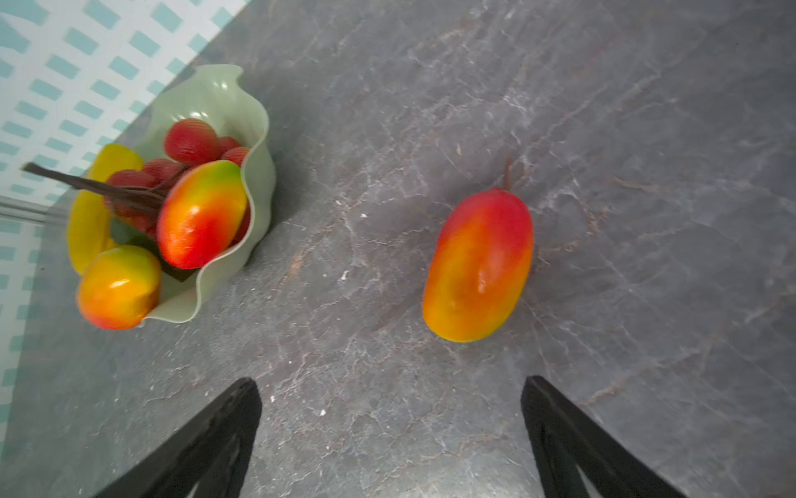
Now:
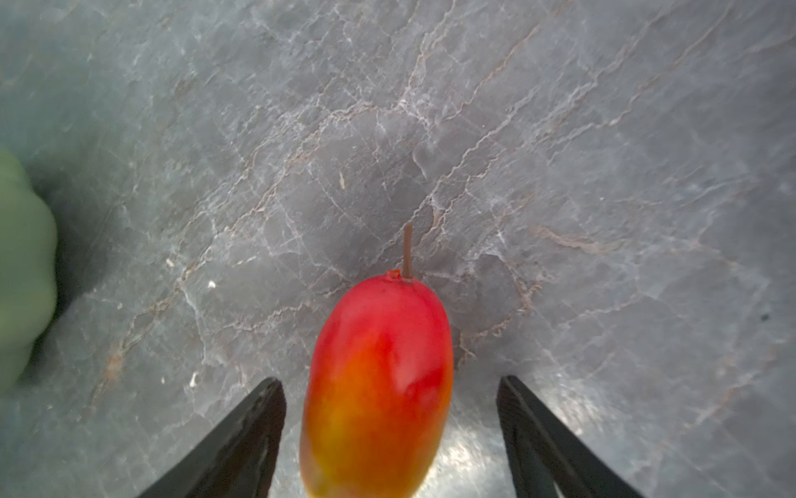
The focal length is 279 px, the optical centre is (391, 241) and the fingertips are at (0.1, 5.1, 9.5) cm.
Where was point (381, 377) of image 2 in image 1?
[484, 242]
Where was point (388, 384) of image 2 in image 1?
[488, 246]
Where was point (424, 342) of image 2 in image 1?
[515, 224]
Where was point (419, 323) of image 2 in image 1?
[513, 213]
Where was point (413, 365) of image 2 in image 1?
[506, 236]
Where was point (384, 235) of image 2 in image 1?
[486, 182]
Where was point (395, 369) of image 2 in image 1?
[494, 237]
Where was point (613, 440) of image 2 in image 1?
[665, 330]
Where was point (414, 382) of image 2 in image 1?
[506, 246]
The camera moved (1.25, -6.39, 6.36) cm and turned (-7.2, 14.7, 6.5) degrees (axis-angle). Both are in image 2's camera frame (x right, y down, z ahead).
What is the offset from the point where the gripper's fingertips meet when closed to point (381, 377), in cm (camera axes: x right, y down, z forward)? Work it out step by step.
Match in image 1: (484, 242)
Lens distortion: small
Corrected for the turn = (484, 242) rotated by (7.2, -14.7, -6.5) degrees = (407, 201)
Disparity in y = 201 - 377 = -176 px
Pixels from centre = 201 - 241 = -40 px
Depth = (focal length * move down - pixels from centre * move ahead) / disparity = (279 * (-6.39) - (-40) * 6.36) / (-176) = (-1782.81 - (-254.4)) / (-176) = -1528.41 / (-176) = 8.7 cm
Right of the camera: about -0.3 cm
Down from the camera: about 3.9 cm
Offset = (right, down, depth) - fingertips = (-0.3, 3.9, 8.7) - (0.1, 5.1, 9.5) = (-0.4, -1.2, -0.8) cm
Would closing now pinch that exact spot? maybe
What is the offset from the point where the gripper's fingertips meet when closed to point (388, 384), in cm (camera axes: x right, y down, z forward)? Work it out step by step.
Match in image 1: (488, 246)
Lens distortion: small
Corrected for the turn = (488, 246) rotated by (7.2, -14.7, -6.5) degrees = (411, 205)
Disparity in y = 205 - 384 = -179 px
Pixels from centre = 205 - 241 = -36 px
Depth = (focal length * move down - pixels from centre * move ahead) / disparity = (279 * (-6.39) - (-36) * 6.36) / (-179) = (-1782.81 - (-228.96)) / (-179) = -1553.85 / (-179) = 8.7 cm
Right of the camera: about -0.1 cm
Down from the camera: about 4.1 cm
Offset = (right, down, depth) - fingertips = (-0.1, 4.1, 8.7) - (0.1, 5.1, 9.5) = (-0.2, -1.0, -0.8) cm
Would closing now pinch that exact spot? maybe
